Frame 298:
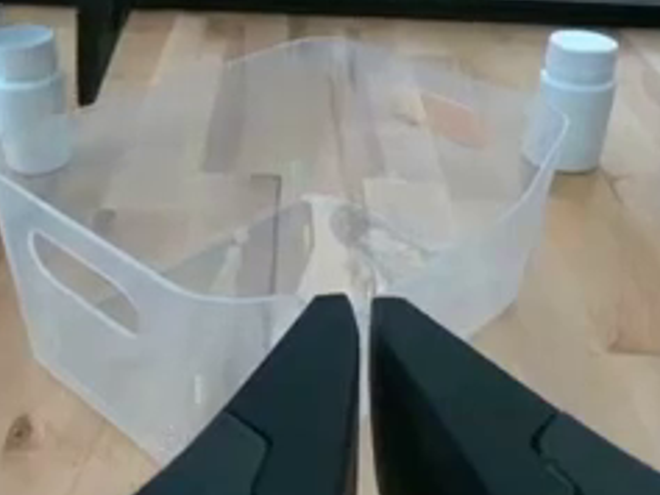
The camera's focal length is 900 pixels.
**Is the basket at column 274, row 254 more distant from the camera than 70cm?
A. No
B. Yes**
A. No

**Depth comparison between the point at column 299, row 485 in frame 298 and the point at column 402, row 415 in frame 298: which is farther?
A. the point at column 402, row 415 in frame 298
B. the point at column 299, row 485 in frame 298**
A. the point at column 402, row 415 in frame 298

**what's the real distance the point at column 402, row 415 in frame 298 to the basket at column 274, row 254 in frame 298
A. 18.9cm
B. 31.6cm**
B. 31.6cm

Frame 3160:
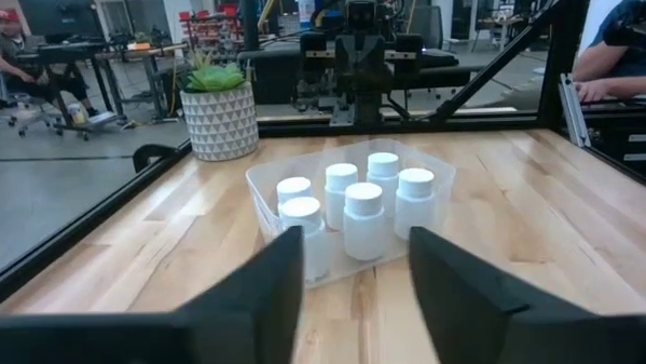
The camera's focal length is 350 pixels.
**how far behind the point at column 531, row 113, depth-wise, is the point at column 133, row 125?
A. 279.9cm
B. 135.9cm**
A. 279.9cm

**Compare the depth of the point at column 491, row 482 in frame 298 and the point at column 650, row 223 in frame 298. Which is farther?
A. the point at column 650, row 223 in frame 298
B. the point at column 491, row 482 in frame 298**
A. the point at column 650, row 223 in frame 298

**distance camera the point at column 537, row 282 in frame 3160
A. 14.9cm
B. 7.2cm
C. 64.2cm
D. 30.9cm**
D. 30.9cm

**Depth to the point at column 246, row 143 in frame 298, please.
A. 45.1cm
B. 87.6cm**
A. 45.1cm

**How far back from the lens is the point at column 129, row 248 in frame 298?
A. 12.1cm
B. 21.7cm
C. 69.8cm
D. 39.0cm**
D. 39.0cm

